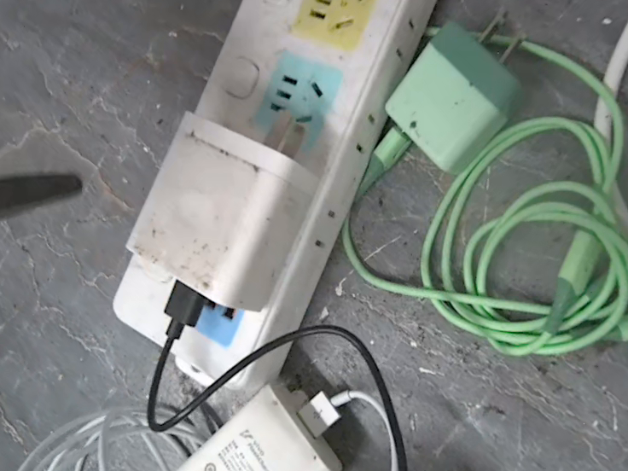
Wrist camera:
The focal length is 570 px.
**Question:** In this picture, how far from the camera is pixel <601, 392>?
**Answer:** 21.8 cm.

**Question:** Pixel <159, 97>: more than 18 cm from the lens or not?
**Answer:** Yes.

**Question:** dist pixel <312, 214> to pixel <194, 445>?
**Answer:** 12.1 cm.

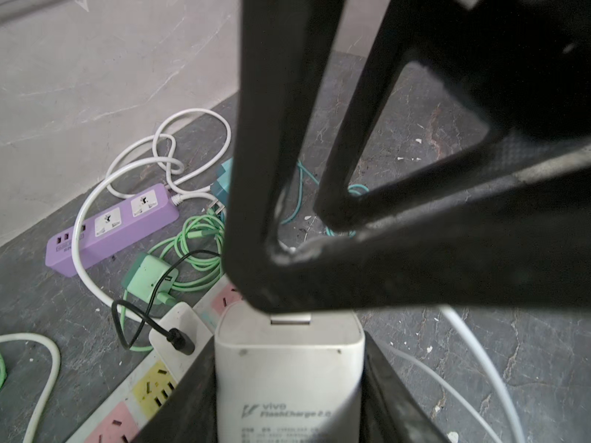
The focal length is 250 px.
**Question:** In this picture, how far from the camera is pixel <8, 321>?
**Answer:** 29.8 cm.

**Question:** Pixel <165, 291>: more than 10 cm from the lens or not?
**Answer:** Yes.

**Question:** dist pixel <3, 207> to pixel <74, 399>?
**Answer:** 32.8 cm.

